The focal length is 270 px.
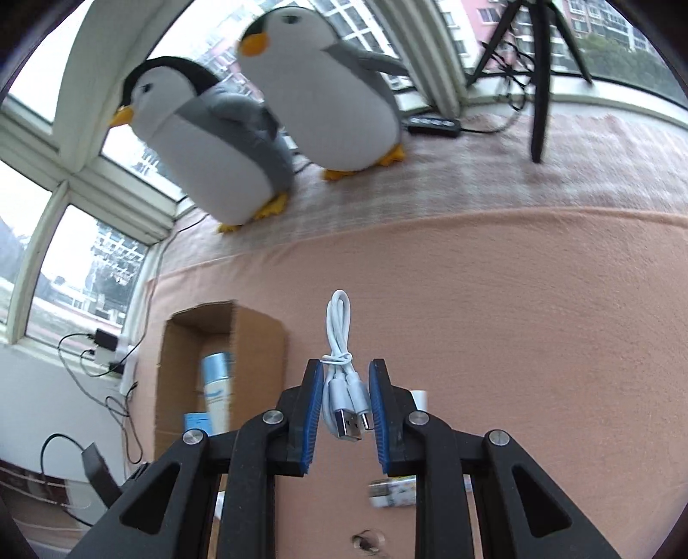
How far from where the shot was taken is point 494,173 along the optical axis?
7.74 inches

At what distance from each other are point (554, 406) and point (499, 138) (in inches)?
9.81

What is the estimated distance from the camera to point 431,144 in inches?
9.66

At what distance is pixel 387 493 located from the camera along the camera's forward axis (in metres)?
0.148

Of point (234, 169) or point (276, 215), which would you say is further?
point (276, 215)

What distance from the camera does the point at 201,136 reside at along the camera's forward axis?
0.234m

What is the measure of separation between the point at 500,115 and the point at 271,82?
245 mm

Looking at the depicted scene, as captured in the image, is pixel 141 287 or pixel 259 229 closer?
pixel 259 229

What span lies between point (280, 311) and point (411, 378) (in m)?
0.150

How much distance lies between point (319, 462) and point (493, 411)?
14.3 centimetres

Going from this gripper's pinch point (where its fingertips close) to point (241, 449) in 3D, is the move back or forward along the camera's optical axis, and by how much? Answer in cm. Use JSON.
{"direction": "back", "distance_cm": 6.9}

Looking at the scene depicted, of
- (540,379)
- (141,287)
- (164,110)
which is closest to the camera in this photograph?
(540,379)

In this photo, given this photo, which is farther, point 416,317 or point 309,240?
point 309,240

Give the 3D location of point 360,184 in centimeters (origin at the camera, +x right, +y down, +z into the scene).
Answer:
(1.7, -12.6, 27.5)

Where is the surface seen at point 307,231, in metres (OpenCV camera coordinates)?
(-0.043, -0.075, 0.292)

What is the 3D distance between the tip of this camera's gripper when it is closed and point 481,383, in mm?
96

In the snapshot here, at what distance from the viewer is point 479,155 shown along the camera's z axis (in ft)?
0.690

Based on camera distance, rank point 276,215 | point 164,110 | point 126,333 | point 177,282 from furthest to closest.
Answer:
point 126,333, point 177,282, point 276,215, point 164,110

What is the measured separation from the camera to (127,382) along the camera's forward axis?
1.464ft

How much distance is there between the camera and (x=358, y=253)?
242 millimetres

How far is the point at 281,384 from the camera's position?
0.764 feet

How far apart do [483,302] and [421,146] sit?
0.620 feet

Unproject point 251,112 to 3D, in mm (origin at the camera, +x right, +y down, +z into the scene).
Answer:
(-104, -207, 230)

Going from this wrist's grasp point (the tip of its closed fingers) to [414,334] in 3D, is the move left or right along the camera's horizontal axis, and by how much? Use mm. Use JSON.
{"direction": "right", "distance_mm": 50}

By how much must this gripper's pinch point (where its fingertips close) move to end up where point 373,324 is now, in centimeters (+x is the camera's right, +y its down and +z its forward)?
(2.2, -1.6, 8.2)

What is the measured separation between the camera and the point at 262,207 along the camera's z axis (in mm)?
341
